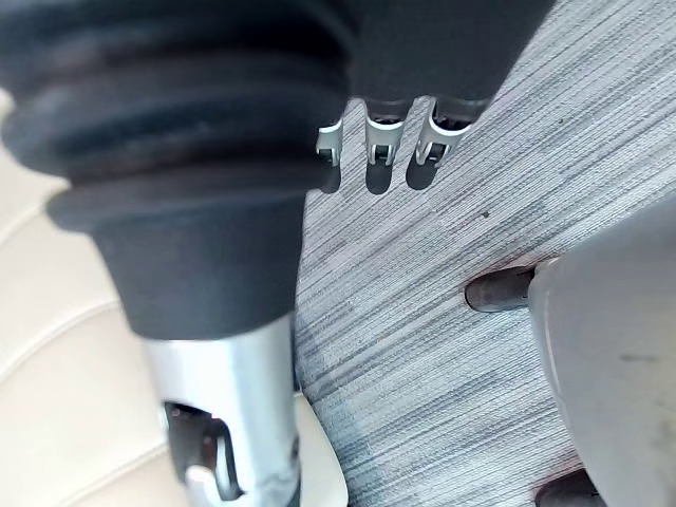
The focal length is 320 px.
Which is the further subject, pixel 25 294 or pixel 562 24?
pixel 562 24

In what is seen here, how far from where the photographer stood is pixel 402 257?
59.8cm

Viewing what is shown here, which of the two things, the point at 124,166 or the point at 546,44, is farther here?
the point at 546,44

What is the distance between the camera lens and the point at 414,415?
58.8cm

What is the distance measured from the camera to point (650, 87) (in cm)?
46.2

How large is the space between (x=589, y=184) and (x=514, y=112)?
168mm

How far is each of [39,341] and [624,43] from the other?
3.109ft

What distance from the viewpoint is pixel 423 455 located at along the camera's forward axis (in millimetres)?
581

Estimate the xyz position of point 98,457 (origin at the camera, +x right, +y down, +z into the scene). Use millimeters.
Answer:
(-245, 205, 333)

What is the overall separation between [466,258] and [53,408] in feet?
2.029

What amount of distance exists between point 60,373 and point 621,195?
0.795 meters

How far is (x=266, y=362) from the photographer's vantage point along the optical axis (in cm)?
6.6

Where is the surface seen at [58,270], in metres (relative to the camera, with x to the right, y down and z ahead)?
(-0.358, 0.008, 0.419)

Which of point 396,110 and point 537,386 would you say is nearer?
point 396,110

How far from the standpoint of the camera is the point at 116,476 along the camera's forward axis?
32.3cm

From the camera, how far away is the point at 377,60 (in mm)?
69

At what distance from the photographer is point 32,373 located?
1.311 ft

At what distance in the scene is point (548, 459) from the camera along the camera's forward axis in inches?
19.46

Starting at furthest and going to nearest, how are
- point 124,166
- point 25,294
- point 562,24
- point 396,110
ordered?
1. point 562,24
2. point 25,294
3. point 396,110
4. point 124,166

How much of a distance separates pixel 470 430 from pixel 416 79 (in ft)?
1.999

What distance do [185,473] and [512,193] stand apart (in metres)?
0.593

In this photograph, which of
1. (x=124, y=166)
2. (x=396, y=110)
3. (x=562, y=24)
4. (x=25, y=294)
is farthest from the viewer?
(x=562, y=24)

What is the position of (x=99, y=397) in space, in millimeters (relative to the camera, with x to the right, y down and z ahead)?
(-255, 148, 352)
